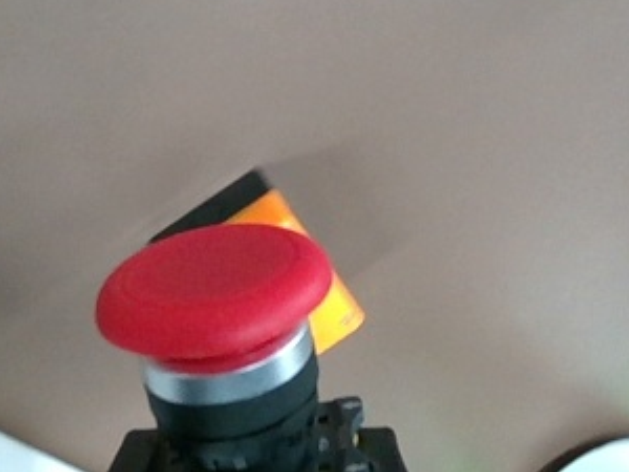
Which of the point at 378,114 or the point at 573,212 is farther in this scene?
the point at 573,212

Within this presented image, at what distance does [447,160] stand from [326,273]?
34.0 cm

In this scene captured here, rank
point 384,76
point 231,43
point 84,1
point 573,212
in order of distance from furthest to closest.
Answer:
point 573,212 > point 384,76 > point 231,43 > point 84,1

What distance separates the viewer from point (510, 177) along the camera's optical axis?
0.488 meters

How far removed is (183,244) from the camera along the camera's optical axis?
0.148 metres

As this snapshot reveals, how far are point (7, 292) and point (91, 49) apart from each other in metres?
0.139

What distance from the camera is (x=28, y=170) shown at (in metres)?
0.399

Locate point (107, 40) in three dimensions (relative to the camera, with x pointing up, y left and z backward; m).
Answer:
(0.093, 0.098, -0.379)

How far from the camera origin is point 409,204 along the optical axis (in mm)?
476

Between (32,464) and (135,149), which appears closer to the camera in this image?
(135,149)

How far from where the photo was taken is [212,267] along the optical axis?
14.0cm

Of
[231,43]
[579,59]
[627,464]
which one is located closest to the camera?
[231,43]

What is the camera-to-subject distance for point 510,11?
1.424 feet

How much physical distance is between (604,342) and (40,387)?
1.252 ft

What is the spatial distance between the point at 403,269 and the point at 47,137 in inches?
8.80

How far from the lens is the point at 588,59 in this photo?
0.464m

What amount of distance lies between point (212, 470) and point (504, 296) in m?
0.421

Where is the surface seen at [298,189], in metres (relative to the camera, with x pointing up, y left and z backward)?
(0.026, 0.009, -0.450)

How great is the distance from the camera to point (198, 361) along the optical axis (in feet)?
0.429

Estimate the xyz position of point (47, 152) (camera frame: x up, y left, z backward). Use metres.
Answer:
(0.042, 0.132, -0.397)

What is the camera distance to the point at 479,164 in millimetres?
477

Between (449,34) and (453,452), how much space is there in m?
0.308

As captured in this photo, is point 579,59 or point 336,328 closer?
point 336,328
